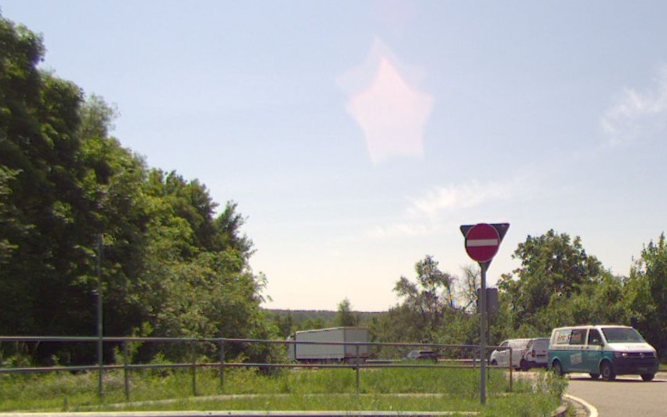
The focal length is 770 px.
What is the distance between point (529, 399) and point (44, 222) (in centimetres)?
1772

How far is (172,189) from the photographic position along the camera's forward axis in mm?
40270

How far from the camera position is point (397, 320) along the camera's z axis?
245ft

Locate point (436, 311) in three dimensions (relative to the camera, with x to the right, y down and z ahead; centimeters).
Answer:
(885, 846, 6528)

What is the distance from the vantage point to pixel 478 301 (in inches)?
785

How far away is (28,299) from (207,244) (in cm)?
1662

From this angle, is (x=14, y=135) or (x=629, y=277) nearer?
(x=14, y=135)

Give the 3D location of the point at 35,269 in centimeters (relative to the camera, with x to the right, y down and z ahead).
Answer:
(-865, 187, 2496)

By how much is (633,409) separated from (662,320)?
30718mm

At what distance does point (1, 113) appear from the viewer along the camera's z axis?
2570 cm

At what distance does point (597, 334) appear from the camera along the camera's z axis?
83.1 ft

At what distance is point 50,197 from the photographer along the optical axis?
25948 millimetres

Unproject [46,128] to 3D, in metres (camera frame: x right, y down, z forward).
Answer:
(-8.93, -2.28, 27.41)

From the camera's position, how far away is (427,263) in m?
73.6

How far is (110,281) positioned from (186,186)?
20.9 meters

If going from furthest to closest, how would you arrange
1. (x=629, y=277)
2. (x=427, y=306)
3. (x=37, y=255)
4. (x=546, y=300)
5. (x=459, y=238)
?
(x=427, y=306) → (x=546, y=300) → (x=629, y=277) → (x=37, y=255) → (x=459, y=238)

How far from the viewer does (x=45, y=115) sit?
93.6 ft

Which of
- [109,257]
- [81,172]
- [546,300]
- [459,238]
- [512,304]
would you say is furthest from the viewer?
[512,304]

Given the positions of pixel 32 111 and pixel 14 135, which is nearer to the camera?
pixel 14 135

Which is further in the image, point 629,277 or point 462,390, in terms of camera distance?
point 629,277

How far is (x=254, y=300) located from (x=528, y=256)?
24363 mm

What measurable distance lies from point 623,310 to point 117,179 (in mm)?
28532

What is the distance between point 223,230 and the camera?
151 feet
